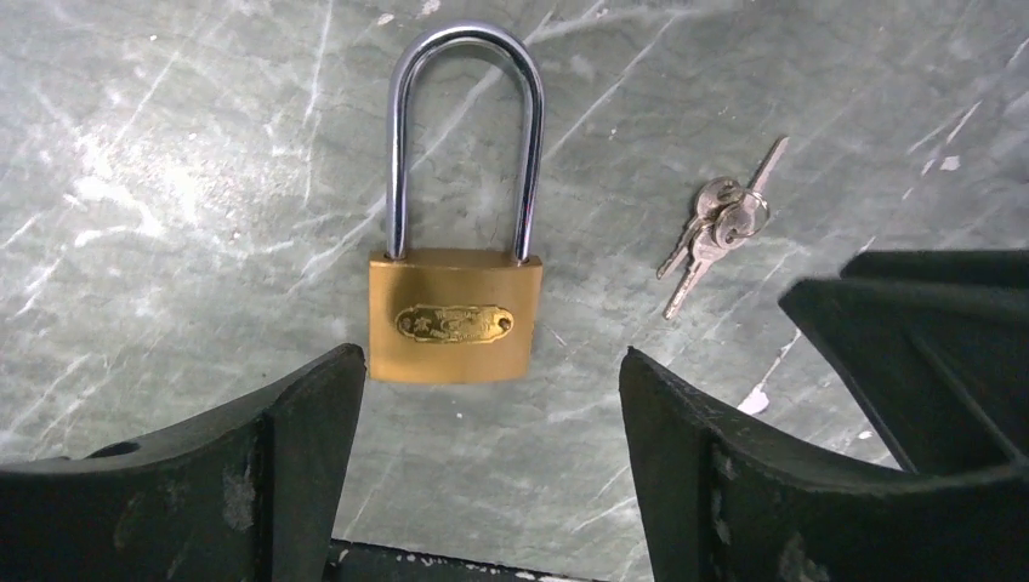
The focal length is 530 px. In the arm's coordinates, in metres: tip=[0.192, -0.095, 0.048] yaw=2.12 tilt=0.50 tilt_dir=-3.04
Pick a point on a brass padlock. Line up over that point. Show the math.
Brass padlock: at (452, 296)
Spot straight below the gripper: (475, 311)
Gap right in the image ≈ -0.007 m
Gap up in the image ≈ 0.006 m
Image right, in the arm's axes = (cos(yaw), sin(yaw)) = (cos(2.12), sin(2.12)) = (-0.522, 0.853)
Image up, in the arm's axes = (-sin(yaw), cos(yaw)) = (-0.853, -0.522)
Move = gap right × image right + gap up × image up = -0.007 × (-0.522, 0.853) + 0.006 × (-0.853, -0.522) = (-0.001, -0.009) m
Goal = tip + move = (0.192, -0.095) + (-0.001, -0.009) = (0.191, -0.104) m
Length of the move = √((-0.001)² + (-0.009)²) = 0.009 m
Lined up before the move (within 0.02 m)? 0.009 < 0.02, so yes
